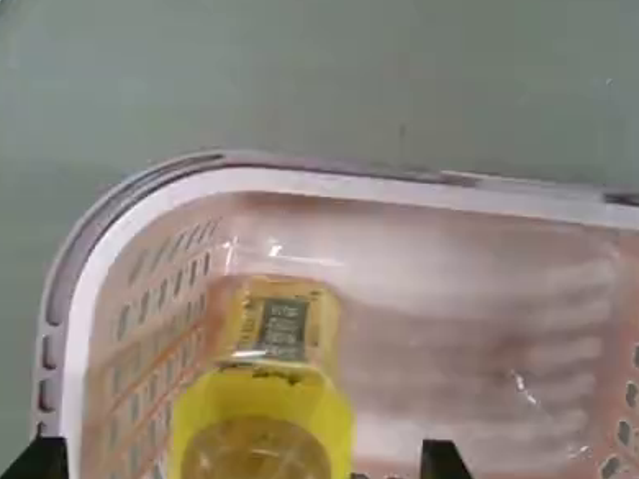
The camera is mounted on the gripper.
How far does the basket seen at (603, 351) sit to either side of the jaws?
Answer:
0.188 m to the right
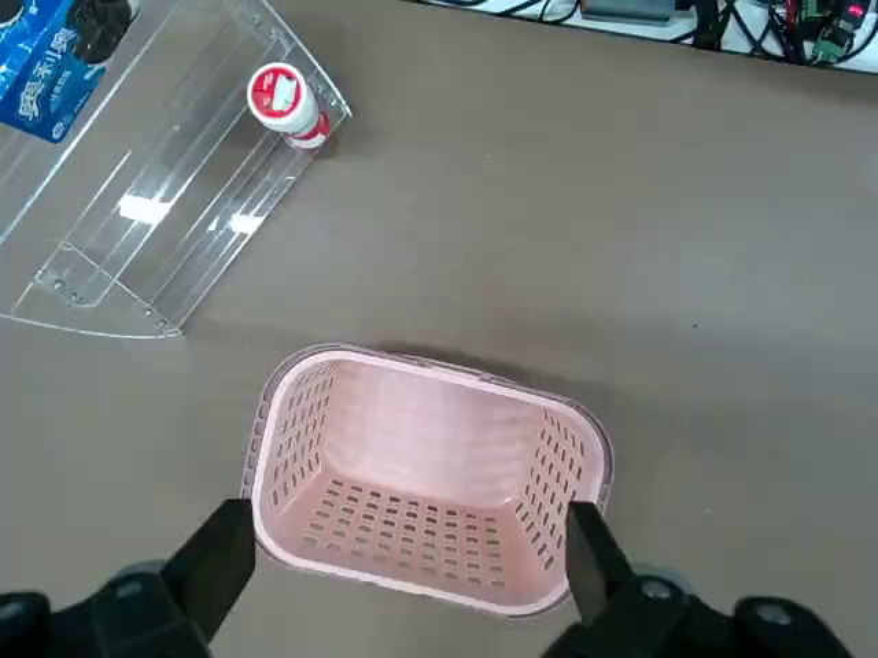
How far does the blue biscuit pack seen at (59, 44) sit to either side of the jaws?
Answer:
0.240 m to the left
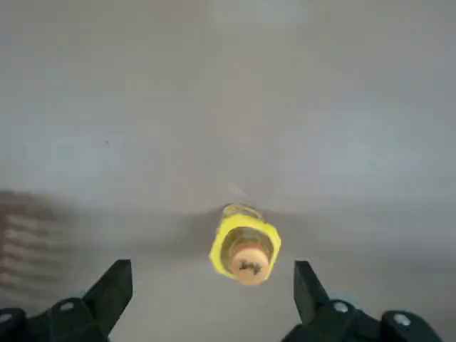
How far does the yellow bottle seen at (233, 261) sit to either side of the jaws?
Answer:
0.010 m to the right
